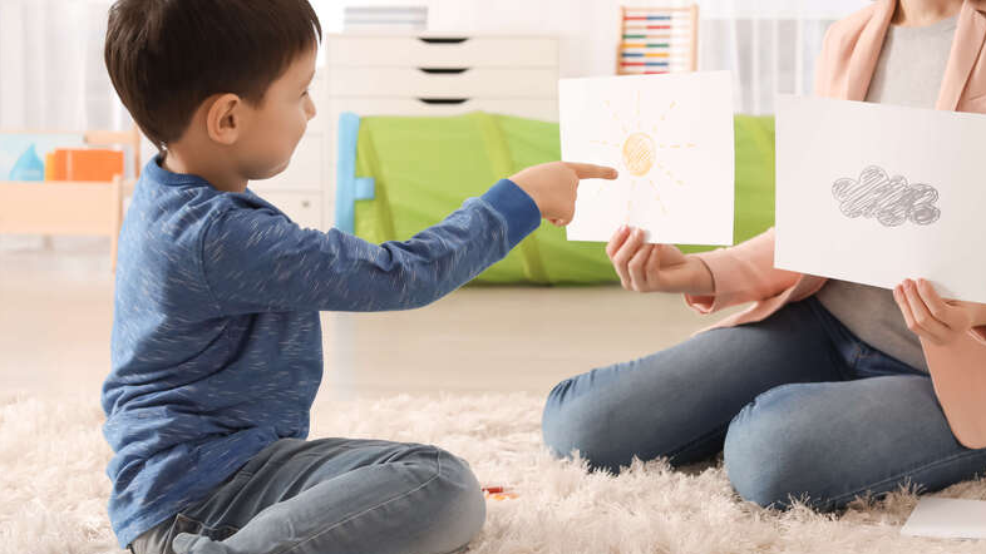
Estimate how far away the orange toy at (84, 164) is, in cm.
387.5
